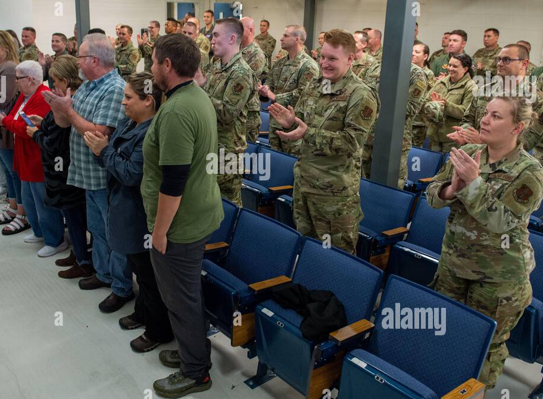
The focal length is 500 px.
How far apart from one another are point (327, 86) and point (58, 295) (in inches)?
91.7

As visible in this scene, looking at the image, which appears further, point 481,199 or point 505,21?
point 505,21

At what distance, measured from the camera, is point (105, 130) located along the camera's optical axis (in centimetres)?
283

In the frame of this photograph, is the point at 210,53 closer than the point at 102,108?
No

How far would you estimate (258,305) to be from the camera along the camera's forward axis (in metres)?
2.46

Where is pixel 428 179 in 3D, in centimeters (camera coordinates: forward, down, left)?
(416, -16, -127)

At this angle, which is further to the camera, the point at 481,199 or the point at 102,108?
the point at 102,108

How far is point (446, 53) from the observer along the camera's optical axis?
8.33 meters

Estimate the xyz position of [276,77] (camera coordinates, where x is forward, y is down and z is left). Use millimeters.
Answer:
(5881, -1436, -54)

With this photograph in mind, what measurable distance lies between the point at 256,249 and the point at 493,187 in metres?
1.26

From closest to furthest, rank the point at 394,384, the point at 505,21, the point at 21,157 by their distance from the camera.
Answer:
the point at 394,384
the point at 21,157
the point at 505,21

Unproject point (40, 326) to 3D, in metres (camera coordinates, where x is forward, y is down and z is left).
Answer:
(3.09, 0.80, 1.46)

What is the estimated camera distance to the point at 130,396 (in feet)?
8.30

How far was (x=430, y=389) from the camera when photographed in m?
1.96

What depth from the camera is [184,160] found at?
2.05 meters

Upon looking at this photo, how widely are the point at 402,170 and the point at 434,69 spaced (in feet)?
14.3

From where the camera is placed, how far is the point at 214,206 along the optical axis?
90.6 inches

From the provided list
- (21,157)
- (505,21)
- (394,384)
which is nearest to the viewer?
(394,384)

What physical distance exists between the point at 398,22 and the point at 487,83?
4.69 ft

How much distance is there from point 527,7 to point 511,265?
823 cm

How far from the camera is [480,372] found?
2228 mm

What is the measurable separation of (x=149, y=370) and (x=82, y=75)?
1999 millimetres

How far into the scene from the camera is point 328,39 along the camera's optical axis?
118 inches
